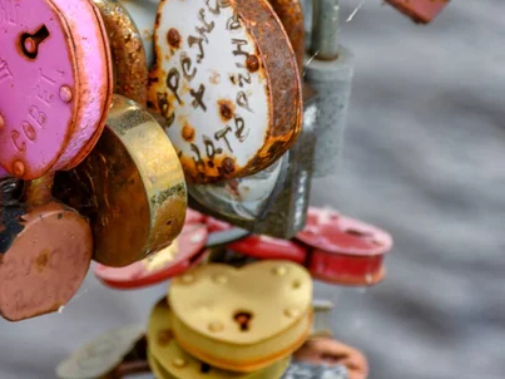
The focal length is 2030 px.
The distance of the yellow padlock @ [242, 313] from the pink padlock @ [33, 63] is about 30.3 cm.
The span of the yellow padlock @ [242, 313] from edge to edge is 6.0 cm.
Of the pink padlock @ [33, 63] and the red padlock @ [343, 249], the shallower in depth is the pink padlock.
